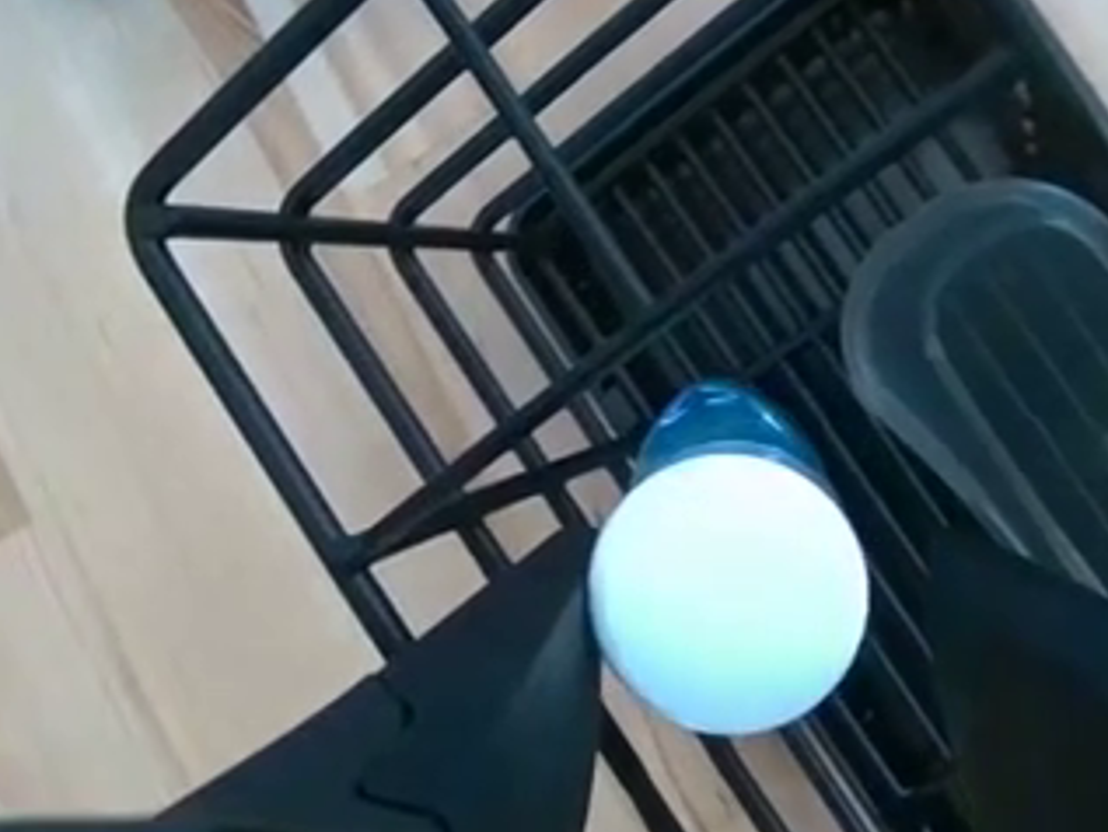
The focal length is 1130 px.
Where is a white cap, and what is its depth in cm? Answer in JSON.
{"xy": [728, 585], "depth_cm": 8.8}
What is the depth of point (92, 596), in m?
0.225
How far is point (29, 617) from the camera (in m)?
0.228
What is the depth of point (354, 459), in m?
0.210
